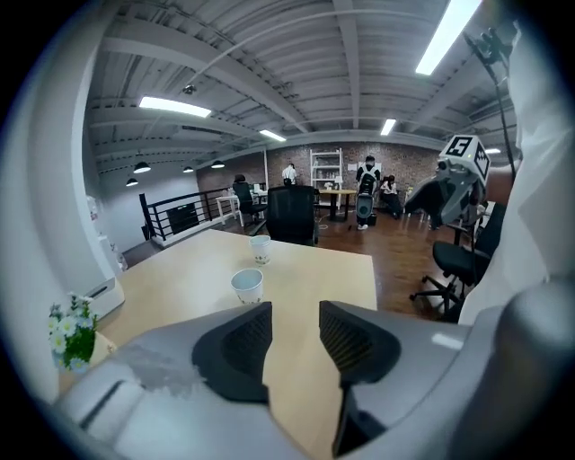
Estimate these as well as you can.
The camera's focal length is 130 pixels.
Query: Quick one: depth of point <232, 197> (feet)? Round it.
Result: ~10 feet.
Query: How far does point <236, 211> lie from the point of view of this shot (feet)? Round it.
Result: ~13 feet.
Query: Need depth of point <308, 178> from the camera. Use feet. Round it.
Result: ~15 feet.
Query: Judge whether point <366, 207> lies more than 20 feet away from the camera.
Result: No.
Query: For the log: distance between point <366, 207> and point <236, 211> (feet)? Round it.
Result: ~11 feet.
